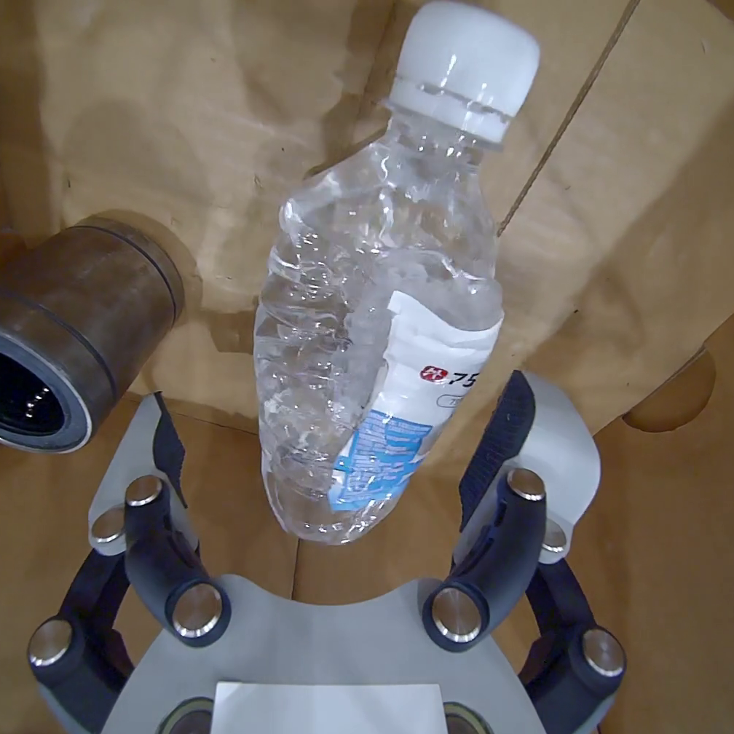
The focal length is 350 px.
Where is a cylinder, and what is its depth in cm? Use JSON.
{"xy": [33, 351], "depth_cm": 8.0}
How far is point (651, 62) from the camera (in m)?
0.084
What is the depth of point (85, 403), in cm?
9.2
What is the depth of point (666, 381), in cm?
15.9
